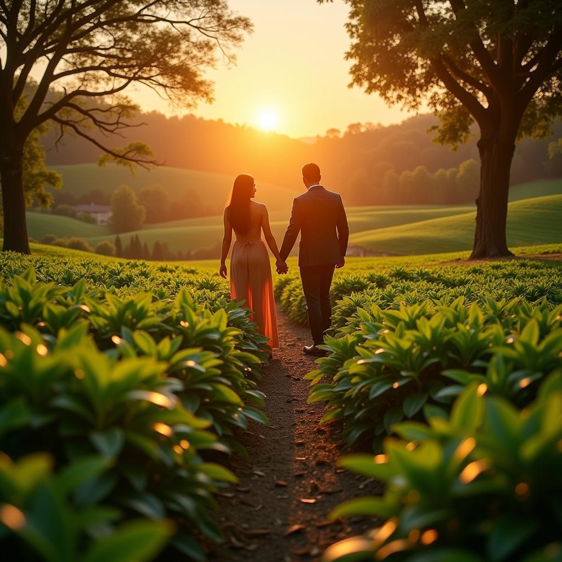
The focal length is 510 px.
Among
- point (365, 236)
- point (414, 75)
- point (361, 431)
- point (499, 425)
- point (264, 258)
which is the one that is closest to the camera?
point (499, 425)

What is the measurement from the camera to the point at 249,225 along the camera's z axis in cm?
728

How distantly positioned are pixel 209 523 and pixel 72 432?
86 centimetres

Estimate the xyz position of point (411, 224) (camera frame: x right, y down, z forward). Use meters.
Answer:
(14.05, -6.04, 54.97)

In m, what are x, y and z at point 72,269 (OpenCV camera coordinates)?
(-3.46, -0.19, 8.48)

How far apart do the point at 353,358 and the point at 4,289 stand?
286 centimetres

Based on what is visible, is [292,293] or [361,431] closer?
[361,431]

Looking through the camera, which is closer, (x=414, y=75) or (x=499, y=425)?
(x=499, y=425)

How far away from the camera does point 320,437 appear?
14.8ft

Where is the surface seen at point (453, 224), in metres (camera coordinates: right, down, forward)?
(16.68, -5.51, 49.66)

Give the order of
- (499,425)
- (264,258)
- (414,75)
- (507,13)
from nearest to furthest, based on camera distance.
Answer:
(499,425) < (264,258) < (507,13) < (414,75)

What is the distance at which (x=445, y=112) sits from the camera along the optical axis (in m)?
21.8

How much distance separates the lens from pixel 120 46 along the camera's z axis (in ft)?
58.2

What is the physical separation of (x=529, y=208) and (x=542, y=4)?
37551 millimetres

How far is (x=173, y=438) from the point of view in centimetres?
230

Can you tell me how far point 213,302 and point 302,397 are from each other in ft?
5.92

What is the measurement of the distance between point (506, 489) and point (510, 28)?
15.0 metres

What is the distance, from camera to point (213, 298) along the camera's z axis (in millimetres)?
6891

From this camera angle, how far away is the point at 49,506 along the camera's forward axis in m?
1.48

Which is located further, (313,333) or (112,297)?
(313,333)

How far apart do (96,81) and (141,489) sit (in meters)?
19.8

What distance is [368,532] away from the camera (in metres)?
2.85

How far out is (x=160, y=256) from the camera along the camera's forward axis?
6825 centimetres
